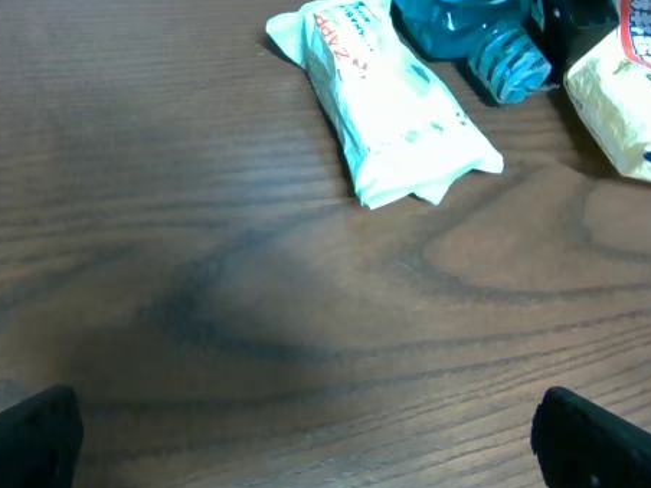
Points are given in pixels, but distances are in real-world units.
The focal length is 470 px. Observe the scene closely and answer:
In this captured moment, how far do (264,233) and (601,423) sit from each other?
0.522 ft

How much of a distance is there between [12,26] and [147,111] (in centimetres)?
8.4

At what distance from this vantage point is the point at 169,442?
0.17 metres

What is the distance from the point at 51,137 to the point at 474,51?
22.9 cm

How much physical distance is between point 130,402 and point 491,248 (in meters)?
0.18

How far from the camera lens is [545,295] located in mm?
234

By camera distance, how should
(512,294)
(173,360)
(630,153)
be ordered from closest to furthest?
(173,360), (512,294), (630,153)

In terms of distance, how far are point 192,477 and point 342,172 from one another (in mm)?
151

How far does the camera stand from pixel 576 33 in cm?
24.9

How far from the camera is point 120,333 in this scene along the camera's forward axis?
184 millimetres

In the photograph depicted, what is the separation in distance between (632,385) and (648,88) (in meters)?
0.16

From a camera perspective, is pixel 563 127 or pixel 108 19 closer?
pixel 108 19

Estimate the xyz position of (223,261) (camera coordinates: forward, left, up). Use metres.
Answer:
(0.205, 0.045, -0.008)

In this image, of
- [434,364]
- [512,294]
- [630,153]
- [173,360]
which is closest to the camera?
[173,360]

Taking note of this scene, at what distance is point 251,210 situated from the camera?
0.22 meters

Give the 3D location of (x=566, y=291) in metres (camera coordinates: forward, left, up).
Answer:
(0.238, -0.120, -0.024)

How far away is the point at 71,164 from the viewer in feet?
0.68

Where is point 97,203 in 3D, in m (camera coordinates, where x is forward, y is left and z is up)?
(0.202, 0.101, 0.018)

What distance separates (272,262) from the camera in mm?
210

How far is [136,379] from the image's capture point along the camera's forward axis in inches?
7.04

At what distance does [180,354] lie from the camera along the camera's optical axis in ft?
0.61

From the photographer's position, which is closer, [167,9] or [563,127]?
[167,9]
